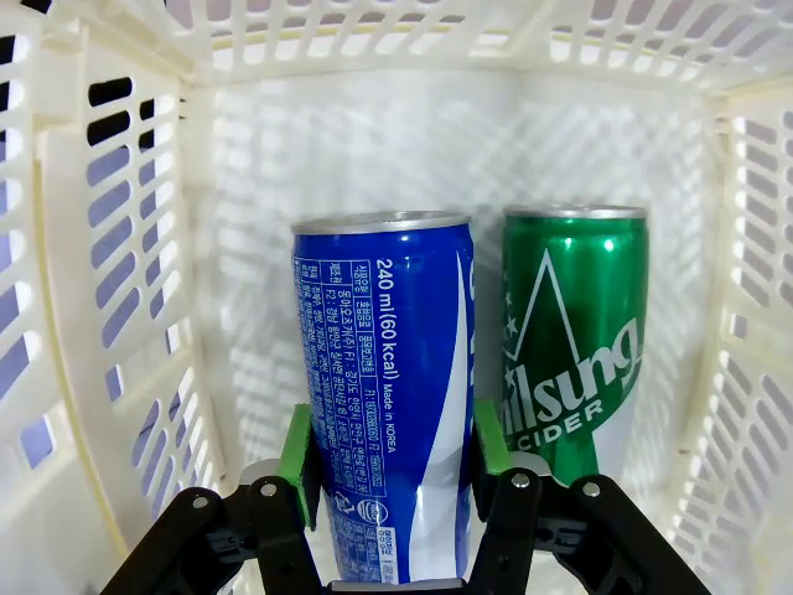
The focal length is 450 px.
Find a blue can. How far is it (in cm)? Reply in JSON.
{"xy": [384, 372], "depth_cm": 11.2}
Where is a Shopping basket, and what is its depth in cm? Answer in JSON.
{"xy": [112, 248], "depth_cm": 11.3}
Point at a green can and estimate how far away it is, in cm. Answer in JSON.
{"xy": [574, 335], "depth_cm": 13.3}
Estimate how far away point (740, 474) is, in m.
0.15
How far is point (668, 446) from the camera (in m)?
0.20
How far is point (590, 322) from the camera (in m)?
0.13
